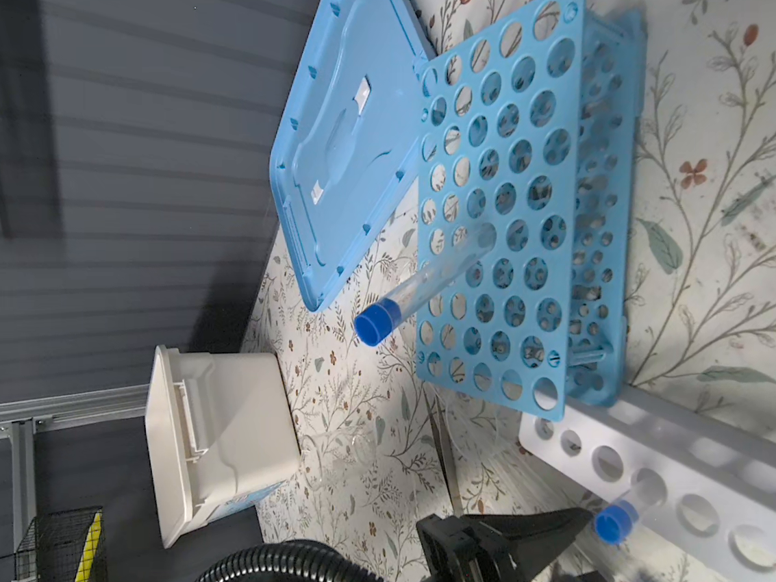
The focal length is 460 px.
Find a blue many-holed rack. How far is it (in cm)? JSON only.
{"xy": [536, 93], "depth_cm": 23.9}
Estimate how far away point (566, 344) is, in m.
0.234
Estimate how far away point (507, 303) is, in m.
0.265
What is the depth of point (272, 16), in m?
0.515
